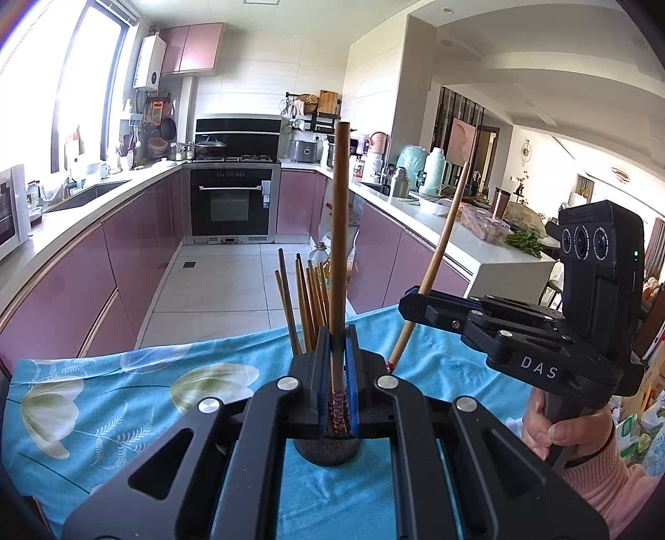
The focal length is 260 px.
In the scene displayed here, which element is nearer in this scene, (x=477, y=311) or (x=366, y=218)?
(x=477, y=311)

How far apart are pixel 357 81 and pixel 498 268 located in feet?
7.50

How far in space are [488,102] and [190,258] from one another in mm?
4521

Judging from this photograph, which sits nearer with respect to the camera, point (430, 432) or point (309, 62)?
point (430, 432)

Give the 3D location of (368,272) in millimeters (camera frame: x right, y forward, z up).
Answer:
(177, 1357, -23)

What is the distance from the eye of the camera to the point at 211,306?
151.0 cm

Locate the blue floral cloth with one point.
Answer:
[125, 399]

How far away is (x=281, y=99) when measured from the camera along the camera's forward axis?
7.339ft

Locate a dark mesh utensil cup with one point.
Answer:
(326, 451)

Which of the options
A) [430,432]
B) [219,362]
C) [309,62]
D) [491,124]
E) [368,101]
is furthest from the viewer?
[491,124]

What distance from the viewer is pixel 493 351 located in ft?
0.34

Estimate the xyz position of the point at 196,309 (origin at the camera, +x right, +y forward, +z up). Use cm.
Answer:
(-88.7, 145.2, -26.2)

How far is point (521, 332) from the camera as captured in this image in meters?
0.11

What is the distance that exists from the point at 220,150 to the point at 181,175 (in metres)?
0.45

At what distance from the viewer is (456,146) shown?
3.14m

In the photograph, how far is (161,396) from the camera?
256mm

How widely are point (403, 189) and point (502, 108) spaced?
3568 mm

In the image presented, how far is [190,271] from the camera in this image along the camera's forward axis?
1.80 metres

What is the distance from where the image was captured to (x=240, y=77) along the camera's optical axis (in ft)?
6.47
